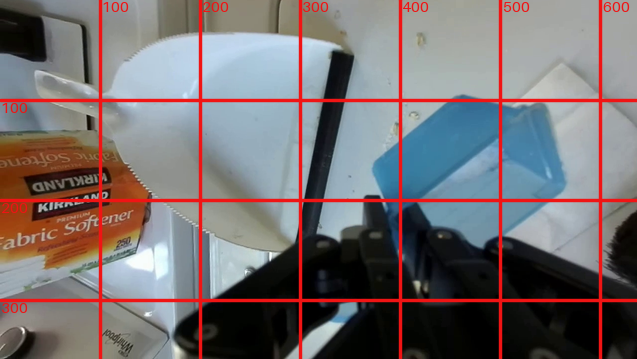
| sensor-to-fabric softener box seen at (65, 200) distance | 38 centimetres. |
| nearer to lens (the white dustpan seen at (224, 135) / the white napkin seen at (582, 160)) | The white napkin. |
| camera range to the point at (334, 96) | 32 centimetres. |
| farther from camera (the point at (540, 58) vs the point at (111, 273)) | The point at (111, 273). |
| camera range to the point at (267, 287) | 10 centimetres. |
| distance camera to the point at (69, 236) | 41 centimetres. |
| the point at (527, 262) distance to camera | 11 centimetres. |
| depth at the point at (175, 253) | 49 centimetres. |
